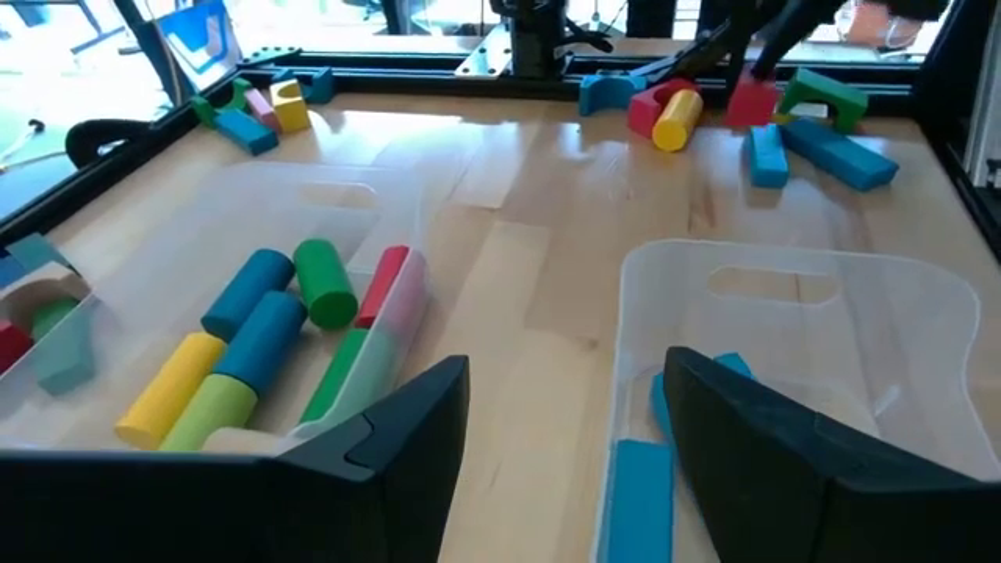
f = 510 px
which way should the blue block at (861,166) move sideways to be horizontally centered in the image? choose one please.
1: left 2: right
1
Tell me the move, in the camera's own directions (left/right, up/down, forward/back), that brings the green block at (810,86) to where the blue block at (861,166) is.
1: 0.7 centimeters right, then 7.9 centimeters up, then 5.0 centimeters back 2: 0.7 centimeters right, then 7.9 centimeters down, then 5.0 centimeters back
2
